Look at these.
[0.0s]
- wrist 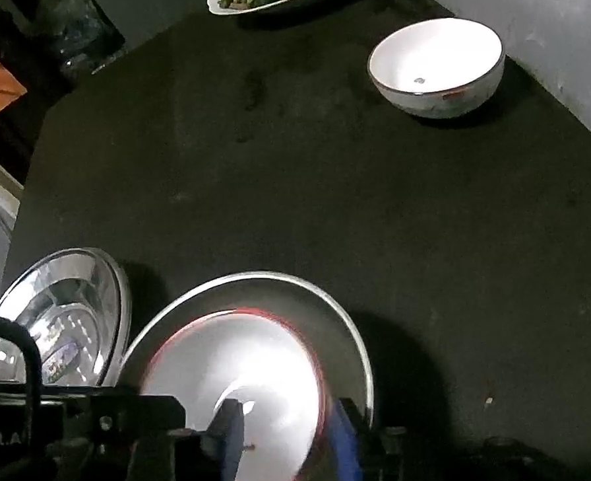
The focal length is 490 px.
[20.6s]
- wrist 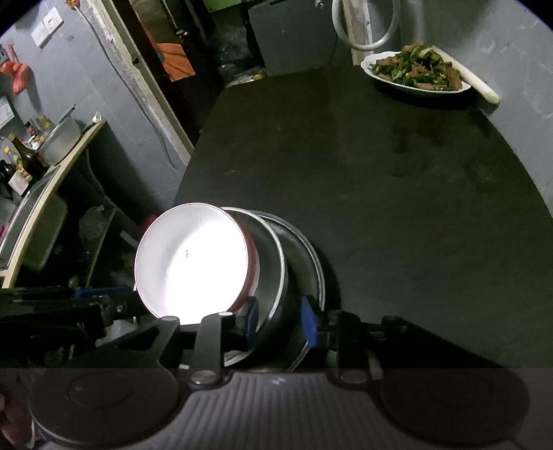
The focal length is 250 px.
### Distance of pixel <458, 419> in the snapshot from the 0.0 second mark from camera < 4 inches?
no

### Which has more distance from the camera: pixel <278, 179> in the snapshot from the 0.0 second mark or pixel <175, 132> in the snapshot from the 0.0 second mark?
pixel <175, 132> in the snapshot from the 0.0 second mark

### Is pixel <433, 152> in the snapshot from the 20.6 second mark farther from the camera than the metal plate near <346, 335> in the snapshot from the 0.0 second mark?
yes

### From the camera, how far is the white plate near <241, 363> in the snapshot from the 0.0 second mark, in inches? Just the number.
7.4

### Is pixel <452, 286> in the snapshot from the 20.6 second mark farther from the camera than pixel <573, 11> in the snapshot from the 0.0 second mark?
no

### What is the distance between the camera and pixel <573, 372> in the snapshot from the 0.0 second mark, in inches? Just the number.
7.2

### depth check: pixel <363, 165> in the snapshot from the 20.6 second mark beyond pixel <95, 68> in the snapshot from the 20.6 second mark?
no

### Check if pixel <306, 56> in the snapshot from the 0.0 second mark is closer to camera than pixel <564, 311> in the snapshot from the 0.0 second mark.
no

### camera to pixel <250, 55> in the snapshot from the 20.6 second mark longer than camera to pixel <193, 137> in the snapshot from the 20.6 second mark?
yes

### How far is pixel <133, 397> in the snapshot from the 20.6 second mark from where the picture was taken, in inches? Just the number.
1.7

